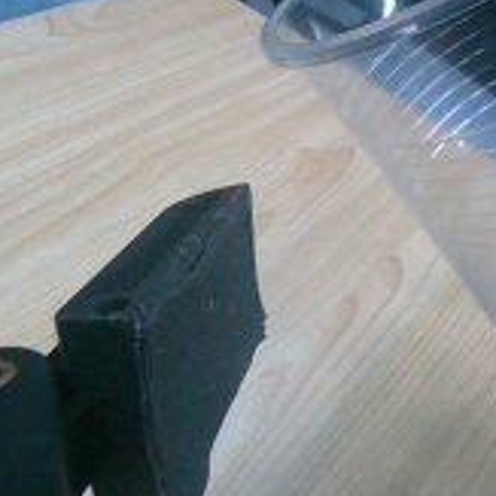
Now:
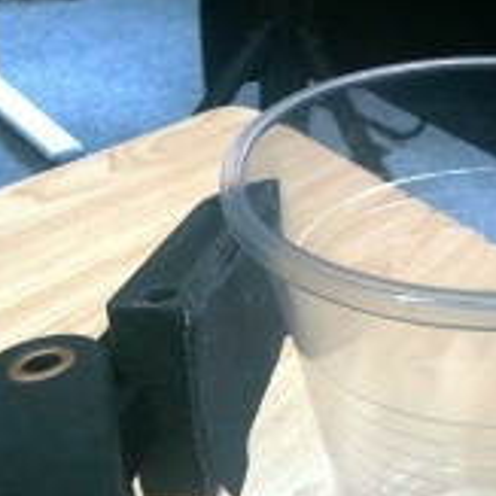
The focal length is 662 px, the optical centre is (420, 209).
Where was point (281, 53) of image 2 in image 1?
out of view
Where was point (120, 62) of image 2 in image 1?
out of view
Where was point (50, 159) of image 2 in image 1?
out of view
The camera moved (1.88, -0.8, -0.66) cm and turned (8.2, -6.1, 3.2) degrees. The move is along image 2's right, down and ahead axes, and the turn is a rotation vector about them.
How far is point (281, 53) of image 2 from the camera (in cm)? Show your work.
Match in image 1: out of view, so can't triangulate
Depth ≈ 134.6 cm
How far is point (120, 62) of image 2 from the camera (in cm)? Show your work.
Match in image 1: out of view, so can't triangulate
Depth ≈ 170.5 cm
